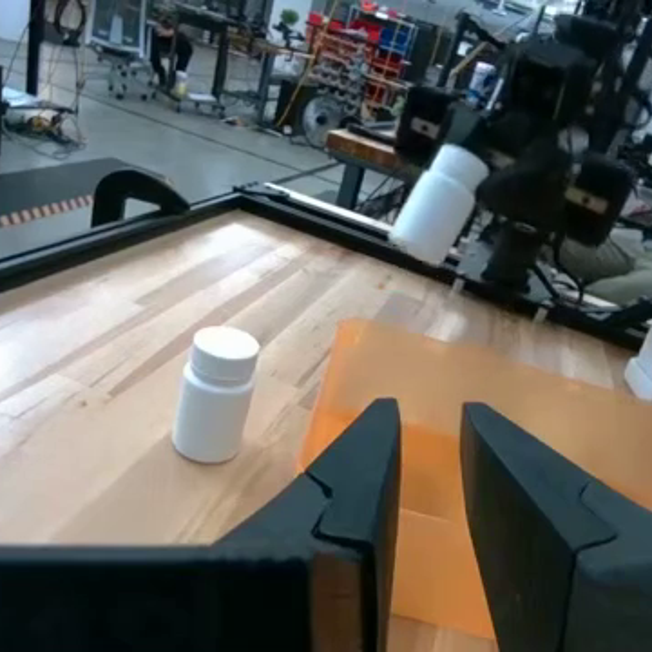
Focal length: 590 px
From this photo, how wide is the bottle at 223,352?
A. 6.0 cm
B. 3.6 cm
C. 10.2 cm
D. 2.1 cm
B
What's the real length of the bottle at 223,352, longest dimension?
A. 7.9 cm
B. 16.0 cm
A
